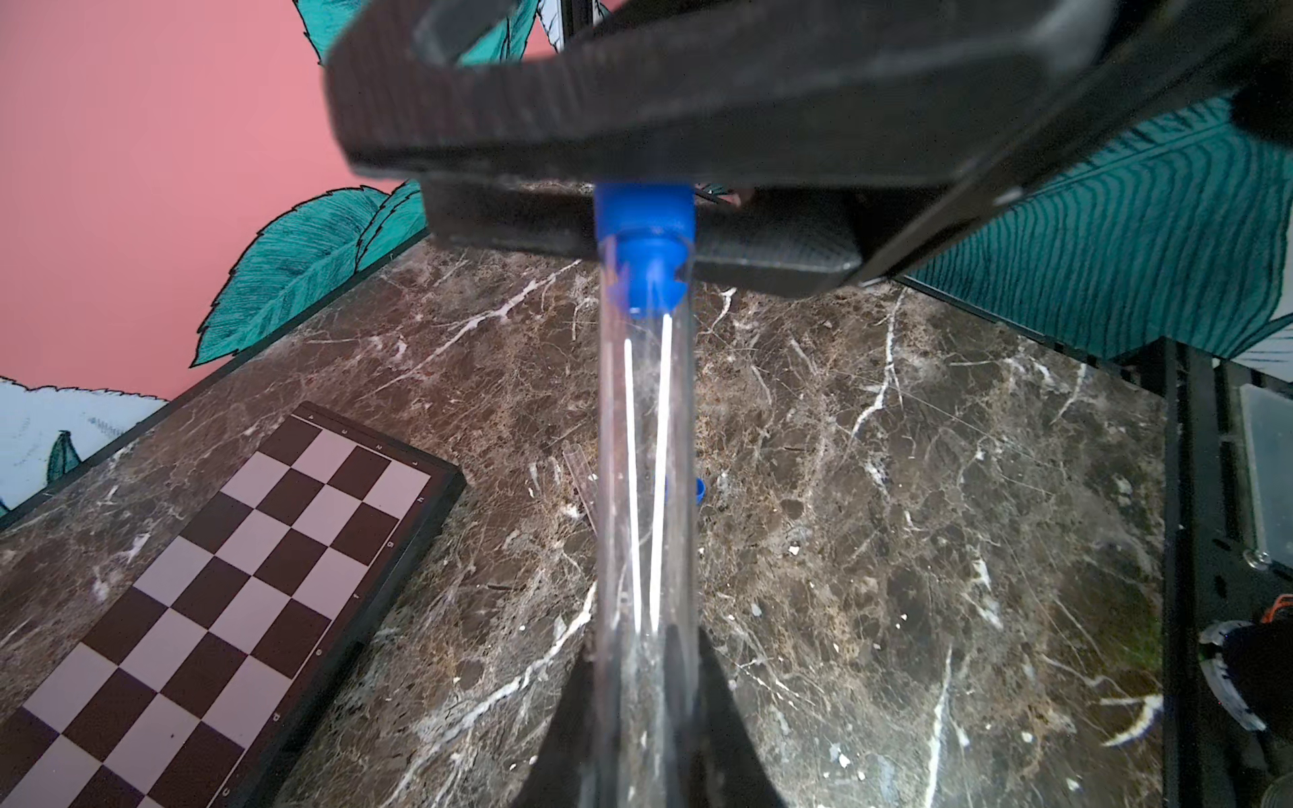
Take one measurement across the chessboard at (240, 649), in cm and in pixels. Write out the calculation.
Real span ≈ 14.6 cm
Opposite edges: (149, 565), (318, 720)
Span in the image = √((318 - 149)² + (720 - 565)²) = 229 px
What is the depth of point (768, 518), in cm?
34.8
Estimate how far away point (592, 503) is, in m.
0.35
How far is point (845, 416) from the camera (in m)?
0.40
